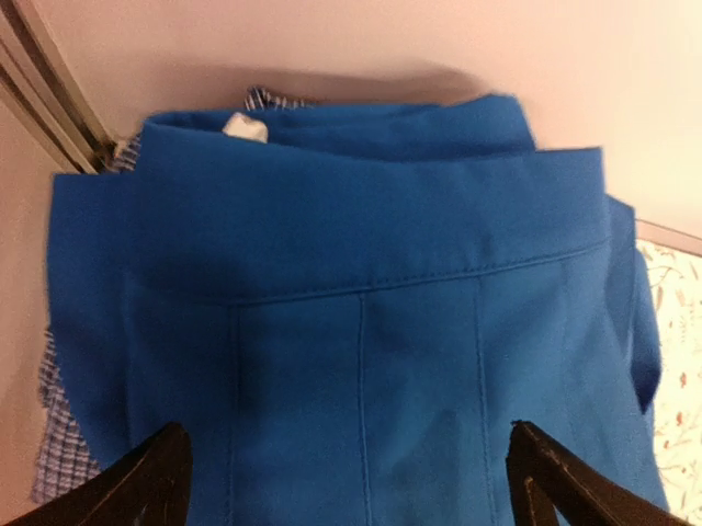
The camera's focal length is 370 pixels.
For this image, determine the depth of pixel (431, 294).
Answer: 12.8 cm
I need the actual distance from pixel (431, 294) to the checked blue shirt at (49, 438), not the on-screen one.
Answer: 18.6 cm
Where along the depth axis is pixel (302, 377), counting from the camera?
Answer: 12.1 cm
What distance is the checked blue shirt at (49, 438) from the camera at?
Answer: 12.4 cm
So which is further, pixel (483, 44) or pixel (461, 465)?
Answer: pixel (483, 44)
